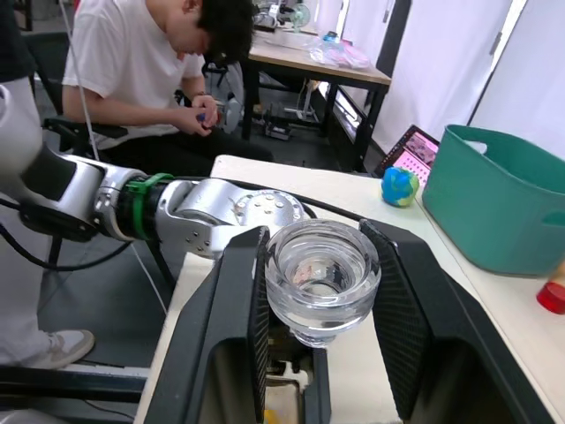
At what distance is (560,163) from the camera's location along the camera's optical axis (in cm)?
56.2

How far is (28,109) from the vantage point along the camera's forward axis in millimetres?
259

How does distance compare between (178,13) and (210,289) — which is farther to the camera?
(178,13)

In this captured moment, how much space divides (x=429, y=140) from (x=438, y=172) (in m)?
0.509

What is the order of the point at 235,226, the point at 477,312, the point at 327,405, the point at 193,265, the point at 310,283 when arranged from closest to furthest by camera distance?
1. the point at 477,312
2. the point at 310,283
3. the point at 327,405
4. the point at 235,226
5. the point at 193,265

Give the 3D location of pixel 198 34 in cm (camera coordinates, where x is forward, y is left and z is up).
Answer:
(93.1, 22.4, 47.2)

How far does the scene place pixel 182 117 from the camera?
1.041m

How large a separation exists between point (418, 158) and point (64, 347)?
1227 millimetres

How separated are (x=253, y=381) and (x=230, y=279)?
0.76 inches

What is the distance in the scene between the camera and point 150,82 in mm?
1032

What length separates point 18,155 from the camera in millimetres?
259

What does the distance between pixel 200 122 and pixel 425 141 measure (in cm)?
70.5

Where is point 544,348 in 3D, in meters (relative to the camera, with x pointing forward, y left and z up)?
(0.413, -0.318, -0.167)

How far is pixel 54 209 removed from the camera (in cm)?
28.6

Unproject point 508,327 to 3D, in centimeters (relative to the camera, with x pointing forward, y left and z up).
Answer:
(43.1, -28.7, -14.8)

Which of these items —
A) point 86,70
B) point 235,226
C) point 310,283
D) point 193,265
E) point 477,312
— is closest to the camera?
point 477,312

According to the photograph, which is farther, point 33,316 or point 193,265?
point 33,316

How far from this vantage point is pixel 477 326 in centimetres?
6.1

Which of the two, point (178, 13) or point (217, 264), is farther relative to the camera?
point (178, 13)

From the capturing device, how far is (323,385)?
0.203 meters

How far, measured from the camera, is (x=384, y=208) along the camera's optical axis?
2.041ft

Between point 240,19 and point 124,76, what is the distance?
0.363 metres

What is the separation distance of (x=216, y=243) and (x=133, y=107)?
88.7 cm
